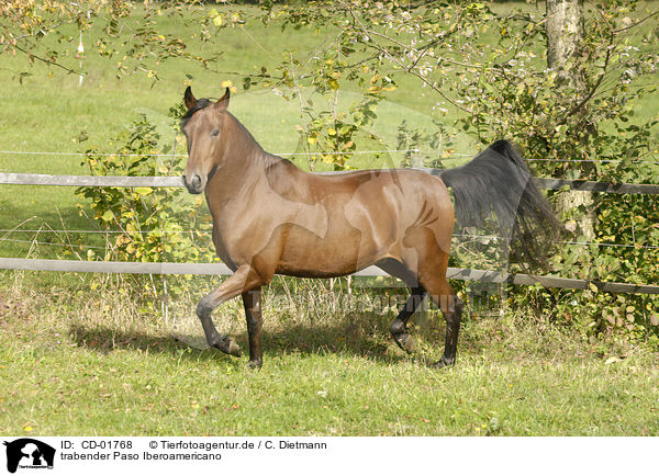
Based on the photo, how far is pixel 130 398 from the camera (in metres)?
10.5

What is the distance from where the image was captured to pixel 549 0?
578 inches

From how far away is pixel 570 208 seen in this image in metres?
13.8

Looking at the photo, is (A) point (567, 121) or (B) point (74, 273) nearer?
(A) point (567, 121)

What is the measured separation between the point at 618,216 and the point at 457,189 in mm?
2468

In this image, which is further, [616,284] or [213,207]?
[616,284]

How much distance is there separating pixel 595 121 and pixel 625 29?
0.95 metres

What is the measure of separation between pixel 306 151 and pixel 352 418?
581 cm

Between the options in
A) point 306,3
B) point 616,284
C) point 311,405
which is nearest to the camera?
point 311,405

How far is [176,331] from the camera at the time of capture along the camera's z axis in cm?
1317

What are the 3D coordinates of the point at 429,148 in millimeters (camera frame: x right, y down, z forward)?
(1065, -948, 14555)

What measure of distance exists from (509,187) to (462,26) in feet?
10.8

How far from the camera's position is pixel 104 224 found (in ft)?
49.6

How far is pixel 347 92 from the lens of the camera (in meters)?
15.5

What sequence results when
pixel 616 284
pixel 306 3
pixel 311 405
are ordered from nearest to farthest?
pixel 311 405
pixel 616 284
pixel 306 3

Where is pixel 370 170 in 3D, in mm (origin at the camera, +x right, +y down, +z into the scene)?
(346, -568, 11547)

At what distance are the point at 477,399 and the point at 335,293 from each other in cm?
412

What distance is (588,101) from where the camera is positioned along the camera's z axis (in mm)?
13586

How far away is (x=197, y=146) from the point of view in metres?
9.59

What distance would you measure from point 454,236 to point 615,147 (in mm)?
1797

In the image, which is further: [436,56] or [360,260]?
[436,56]

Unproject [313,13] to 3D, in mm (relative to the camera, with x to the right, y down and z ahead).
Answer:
(-180, -2537, 15516)

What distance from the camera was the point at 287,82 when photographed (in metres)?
14.2
